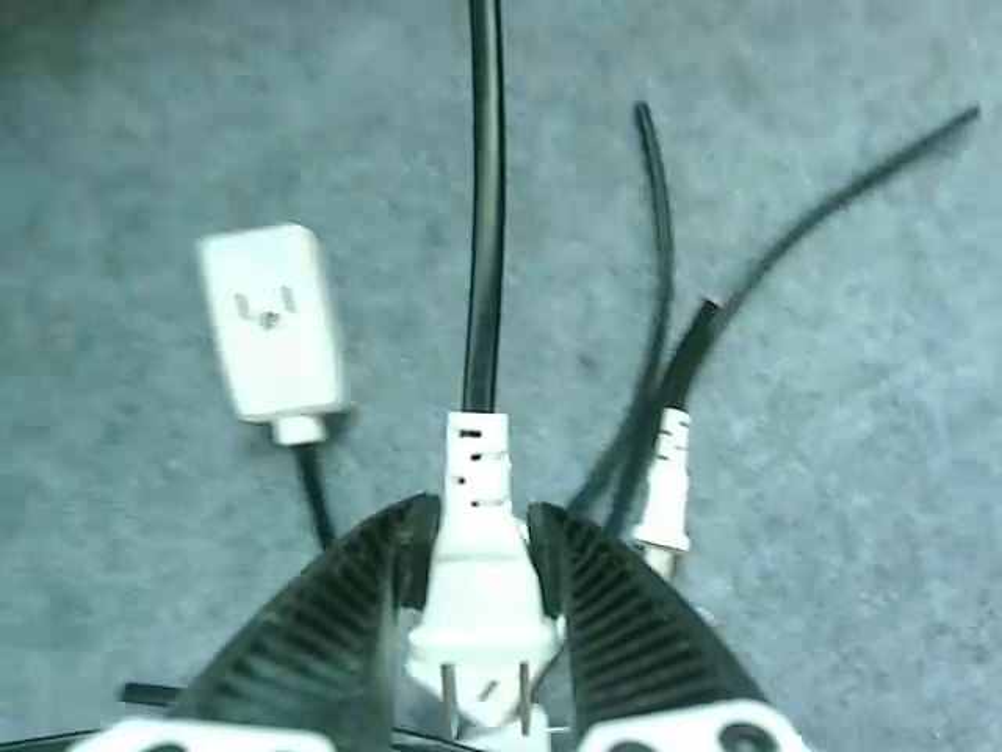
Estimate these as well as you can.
**Question:** So how far away from us is the white plug located at [276, 332] in this picture?
**Answer:** 7.0 in

**Question:** I'm curious how wide the white plug located at [276, 332] is.
**Answer:** 1.1 in

**Question:** wondering how long the white plug located at [276, 332] is
**Answer:** 2.2 in

